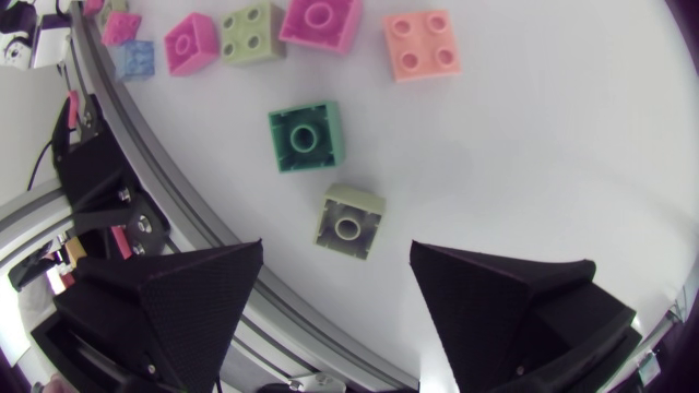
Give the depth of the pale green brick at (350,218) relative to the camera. Approx. 12.0 cm.
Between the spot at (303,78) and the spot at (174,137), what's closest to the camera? The spot at (303,78).
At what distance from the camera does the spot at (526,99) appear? Approx. 10.1 cm.
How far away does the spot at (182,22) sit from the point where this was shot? Approx. 10.7 cm.
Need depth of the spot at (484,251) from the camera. Approx. 13.5 cm.
